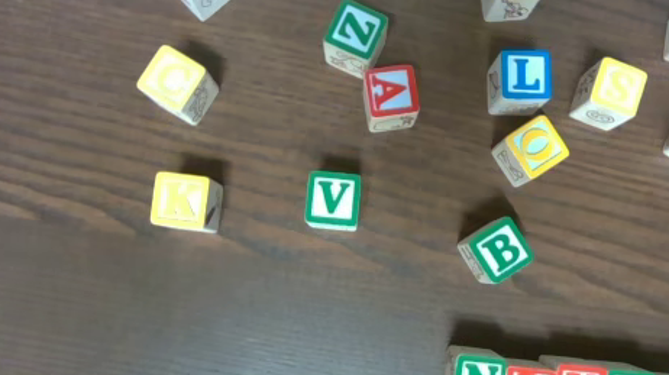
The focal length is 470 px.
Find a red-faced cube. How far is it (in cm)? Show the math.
Location: (393, 99)
Edges: (386, 67), (395, 129)
Span in pixels = √((395 − 386)² + (129 − 67)²) = 63 px
Physical span ≈ 3.6 cm
Depth = focal length × physical span ÷ span in pixels = 470 × 3.6 ÷ 63 = 26.9 cm
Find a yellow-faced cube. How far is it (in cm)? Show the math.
Location: (611, 87)
Edges: (578, 84), (637, 104)
Span in pixels = √((637 − 578)² + (104 − 84)²) = 62 px
Physical span ≈ 3.7 cm
Depth = focal length × physical span ÷ span in pixels = 470 × 3.7 ÷ 62 = 28.0 cm
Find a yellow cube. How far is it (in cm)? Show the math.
Location: (527, 154)
Edges: (503, 169), (557, 133)
Span in pixels = √((557 − 503)² + (169 − 133)²) = 65 px
Physical span ≈ 3.7 cm
Depth = focal length × physical span ÷ span in pixels = 470 × 3.7 ÷ 65 = 26.8 cm
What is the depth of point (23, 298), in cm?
28.5
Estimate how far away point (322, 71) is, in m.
0.302
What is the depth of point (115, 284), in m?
0.289
